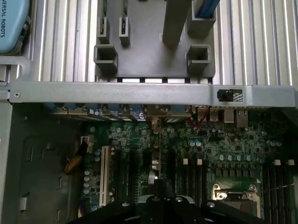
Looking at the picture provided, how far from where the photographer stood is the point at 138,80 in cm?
32.1

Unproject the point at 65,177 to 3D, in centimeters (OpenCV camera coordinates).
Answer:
(-11.0, 8.3, 24.1)

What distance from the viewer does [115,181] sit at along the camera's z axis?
11.05 inches

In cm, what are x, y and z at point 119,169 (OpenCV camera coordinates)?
(-4.4, 8.5, 28.3)

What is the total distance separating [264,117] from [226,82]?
8.4cm

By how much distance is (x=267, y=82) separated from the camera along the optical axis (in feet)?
1.055

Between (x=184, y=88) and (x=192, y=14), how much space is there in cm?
20.7

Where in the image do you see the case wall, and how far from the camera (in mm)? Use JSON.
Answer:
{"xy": [140, 90], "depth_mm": 141}

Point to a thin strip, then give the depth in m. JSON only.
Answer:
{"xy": [160, 145], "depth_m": 0.284}

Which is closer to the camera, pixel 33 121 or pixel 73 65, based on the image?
pixel 33 121

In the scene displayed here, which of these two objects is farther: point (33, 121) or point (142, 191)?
point (142, 191)

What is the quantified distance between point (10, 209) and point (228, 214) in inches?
6.46

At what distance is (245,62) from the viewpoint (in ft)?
1.073

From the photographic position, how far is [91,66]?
0.325 meters

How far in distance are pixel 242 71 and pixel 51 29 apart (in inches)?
13.94

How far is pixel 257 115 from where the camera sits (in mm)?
289

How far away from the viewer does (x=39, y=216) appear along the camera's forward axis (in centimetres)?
18.4

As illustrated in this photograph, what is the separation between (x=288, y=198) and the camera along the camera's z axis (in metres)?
0.274

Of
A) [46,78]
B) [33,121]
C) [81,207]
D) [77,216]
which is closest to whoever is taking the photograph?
[33,121]
